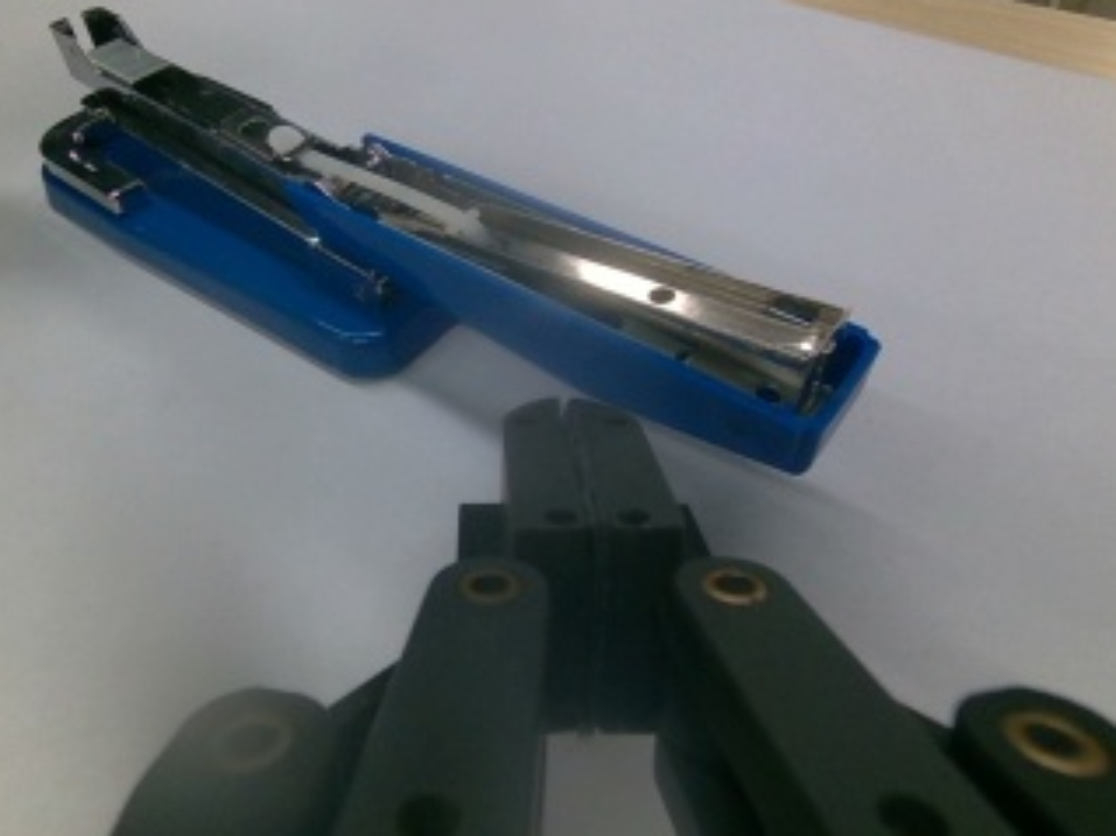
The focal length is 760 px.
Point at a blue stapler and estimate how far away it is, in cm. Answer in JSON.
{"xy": [355, 246], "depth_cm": 15.3}
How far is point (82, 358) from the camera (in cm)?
17.1
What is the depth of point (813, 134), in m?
0.213
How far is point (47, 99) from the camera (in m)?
0.252
